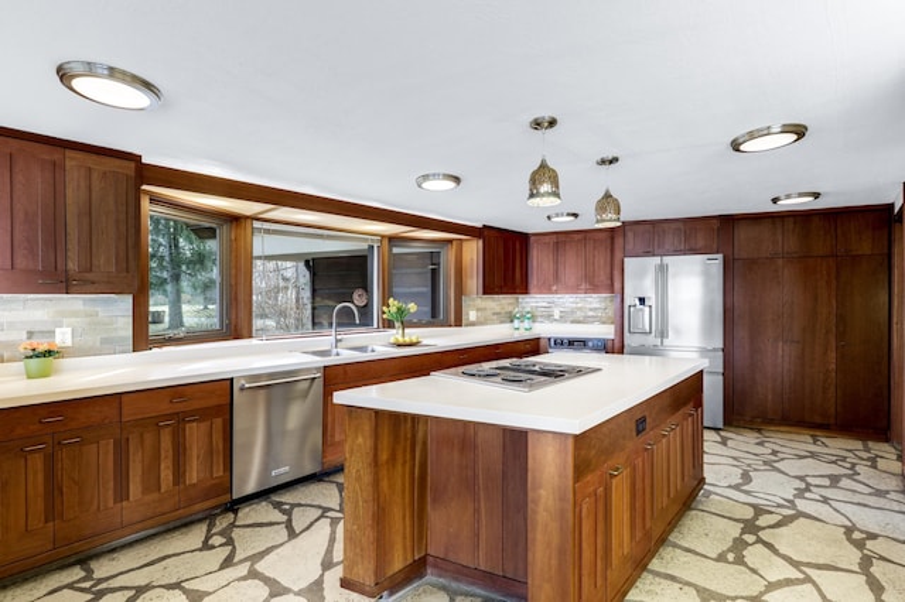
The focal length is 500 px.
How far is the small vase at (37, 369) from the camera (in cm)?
260.0
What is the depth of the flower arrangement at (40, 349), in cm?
262.3
